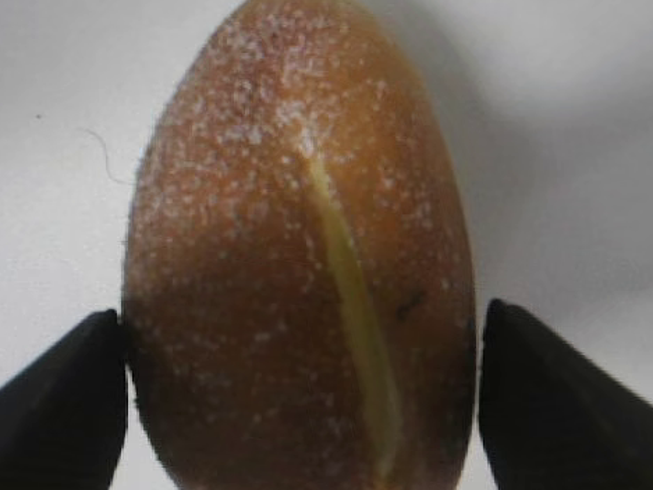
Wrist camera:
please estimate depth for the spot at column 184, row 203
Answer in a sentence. The spot at column 184, row 203 has a depth from the camera of 4.1 inches.
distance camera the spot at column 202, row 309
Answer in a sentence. The spot at column 202, row 309 sits 4.0 inches from the camera.
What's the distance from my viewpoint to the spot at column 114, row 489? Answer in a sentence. The camera is separated from the spot at column 114, row 489 by 7.7 inches.
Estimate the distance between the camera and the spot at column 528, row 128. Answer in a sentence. The distance from the camera to the spot at column 528, row 128 is 5.7 inches.
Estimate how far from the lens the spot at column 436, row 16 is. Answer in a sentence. As far as I can tell, the spot at column 436, row 16 is 5.6 inches from the camera.
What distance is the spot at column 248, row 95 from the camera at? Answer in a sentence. The camera sees the spot at column 248, row 95 at a depth of 4.0 inches.
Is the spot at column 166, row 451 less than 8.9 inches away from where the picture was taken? yes
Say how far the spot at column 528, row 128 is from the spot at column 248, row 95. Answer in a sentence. distance from the spot at column 528, row 128 to the spot at column 248, row 95 is roughly 2.7 inches
